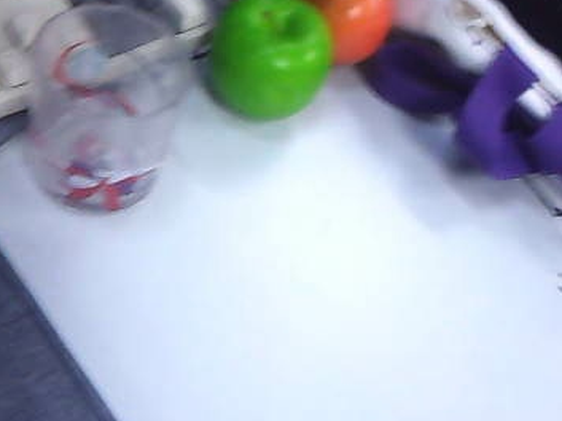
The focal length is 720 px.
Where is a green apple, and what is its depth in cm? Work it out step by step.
Position in the image: (273, 39)
Endpoints: (216, 28), (322, 82)
Size in the image = sqrt((322 - 216)**2 + (82 - 28)**2) = 119 px
True size ~ 7.5 cm
Distance = focal length * true size / size in the image = 720 * 7.5 / 119 = 45.4 cm
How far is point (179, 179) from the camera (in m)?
0.441
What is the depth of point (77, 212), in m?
0.407
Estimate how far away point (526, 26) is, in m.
0.539
